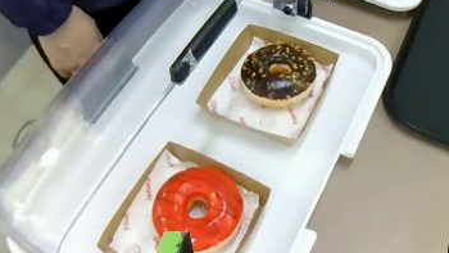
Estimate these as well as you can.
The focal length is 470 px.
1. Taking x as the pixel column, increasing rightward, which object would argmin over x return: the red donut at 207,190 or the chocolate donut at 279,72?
the red donut
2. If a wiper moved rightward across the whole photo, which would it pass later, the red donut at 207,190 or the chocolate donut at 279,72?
the chocolate donut
